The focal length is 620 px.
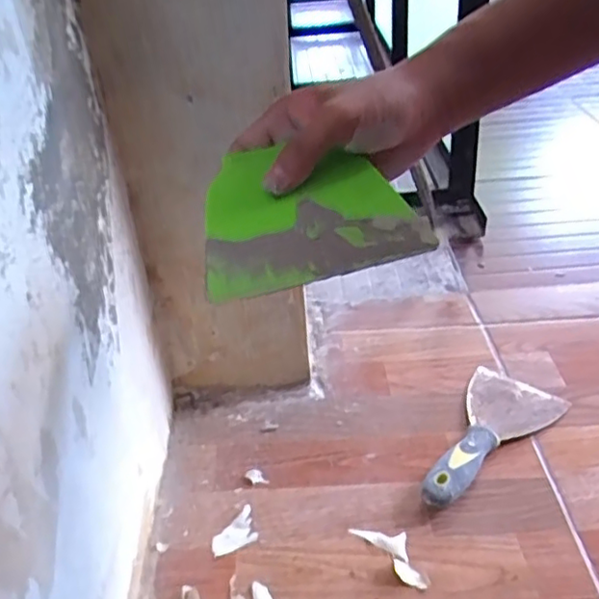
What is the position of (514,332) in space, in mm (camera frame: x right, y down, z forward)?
(256, 39, 742)

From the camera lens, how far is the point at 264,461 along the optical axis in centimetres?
60.0

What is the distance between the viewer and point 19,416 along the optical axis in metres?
0.313

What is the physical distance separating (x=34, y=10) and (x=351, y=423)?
0.454 meters

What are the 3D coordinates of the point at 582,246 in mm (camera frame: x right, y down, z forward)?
(410, -78, 906)

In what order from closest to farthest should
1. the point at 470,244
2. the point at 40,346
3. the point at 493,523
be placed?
1. the point at 40,346
2. the point at 493,523
3. the point at 470,244

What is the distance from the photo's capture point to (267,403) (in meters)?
0.665

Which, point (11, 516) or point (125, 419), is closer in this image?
point (11, 516)

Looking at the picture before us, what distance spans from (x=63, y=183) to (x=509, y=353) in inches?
20.69

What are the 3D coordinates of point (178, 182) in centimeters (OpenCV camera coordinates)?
(-10.6, -10.3, 54.8)

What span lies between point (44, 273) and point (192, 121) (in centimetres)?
21.8

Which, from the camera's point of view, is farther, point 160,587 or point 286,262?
point 160,587

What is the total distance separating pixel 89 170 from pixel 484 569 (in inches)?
17.01

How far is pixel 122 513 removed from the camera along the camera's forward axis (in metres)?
0.477

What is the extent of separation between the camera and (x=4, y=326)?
11.85 inches

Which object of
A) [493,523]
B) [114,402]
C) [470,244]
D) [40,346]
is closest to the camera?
[40,346]

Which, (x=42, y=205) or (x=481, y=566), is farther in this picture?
(x=481, y=566)

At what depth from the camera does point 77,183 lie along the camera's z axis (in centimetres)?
41.4

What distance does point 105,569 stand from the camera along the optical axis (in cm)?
42.5

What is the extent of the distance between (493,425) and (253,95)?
385mm

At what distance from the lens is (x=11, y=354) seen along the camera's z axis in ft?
1.012

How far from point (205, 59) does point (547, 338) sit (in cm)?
49.5

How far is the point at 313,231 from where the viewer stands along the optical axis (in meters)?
0.351
